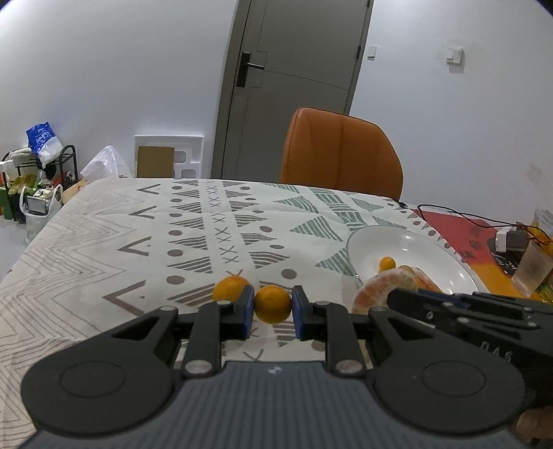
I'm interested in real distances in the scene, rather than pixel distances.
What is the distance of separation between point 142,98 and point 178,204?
1.36 meters

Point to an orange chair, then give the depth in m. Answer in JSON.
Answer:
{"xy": [340, 152], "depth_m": 0.803}

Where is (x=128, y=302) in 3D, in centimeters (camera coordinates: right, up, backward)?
(-13.5, -6.6, -20.5)

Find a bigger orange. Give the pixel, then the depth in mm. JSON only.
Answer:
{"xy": [229, 289], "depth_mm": 204}

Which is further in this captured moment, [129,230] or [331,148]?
[331,148]

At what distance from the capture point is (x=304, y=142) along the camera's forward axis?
689 mm

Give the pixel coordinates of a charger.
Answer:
(512, 240)

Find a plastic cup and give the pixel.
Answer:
(531,273)

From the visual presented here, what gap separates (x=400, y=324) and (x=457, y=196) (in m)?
1.08

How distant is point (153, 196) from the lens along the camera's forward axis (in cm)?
38.8

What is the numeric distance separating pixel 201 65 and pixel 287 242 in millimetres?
1448

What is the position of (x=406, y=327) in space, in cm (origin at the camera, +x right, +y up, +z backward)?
(4.8, -3.5, -8.0)

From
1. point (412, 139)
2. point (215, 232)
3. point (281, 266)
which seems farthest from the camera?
point (412, 139)

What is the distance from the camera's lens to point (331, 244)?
355 millimetres

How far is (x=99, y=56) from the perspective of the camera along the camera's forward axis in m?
1.03

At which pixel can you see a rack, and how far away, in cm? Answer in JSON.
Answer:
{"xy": [75, 162], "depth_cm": 130.7}

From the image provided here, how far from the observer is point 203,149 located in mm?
1538

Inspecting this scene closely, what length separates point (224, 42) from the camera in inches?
47.98

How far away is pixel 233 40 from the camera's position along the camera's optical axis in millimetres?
1215

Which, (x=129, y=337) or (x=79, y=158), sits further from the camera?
(x=79, y=158)

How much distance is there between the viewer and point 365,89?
143.0 cm

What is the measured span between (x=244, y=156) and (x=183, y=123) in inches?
18.09
